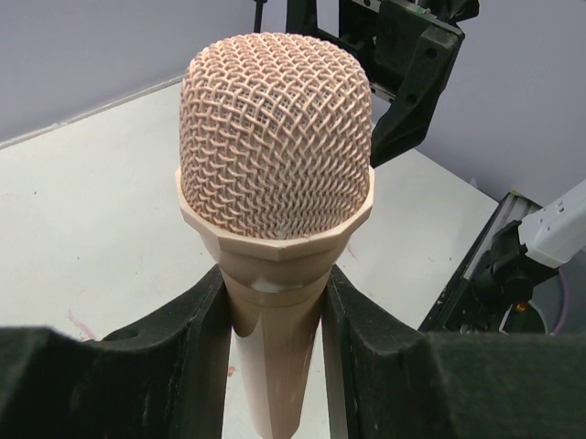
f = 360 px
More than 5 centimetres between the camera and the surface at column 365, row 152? yes
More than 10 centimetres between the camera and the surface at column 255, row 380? yes
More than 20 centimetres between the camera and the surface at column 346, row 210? no
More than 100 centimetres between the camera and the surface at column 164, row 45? no
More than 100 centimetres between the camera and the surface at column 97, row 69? no
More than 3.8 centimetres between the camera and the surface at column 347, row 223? yes
